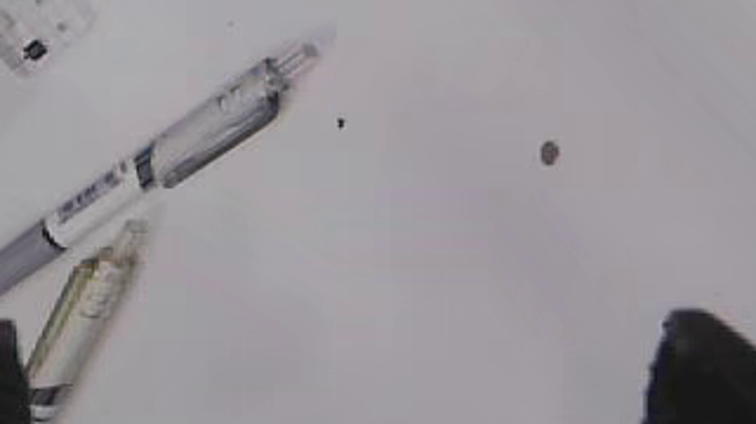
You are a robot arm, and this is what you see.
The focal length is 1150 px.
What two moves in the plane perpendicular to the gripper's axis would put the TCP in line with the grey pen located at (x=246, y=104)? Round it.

left: 2 cm; down: 6 cm

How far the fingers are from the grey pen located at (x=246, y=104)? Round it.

about 21 cm

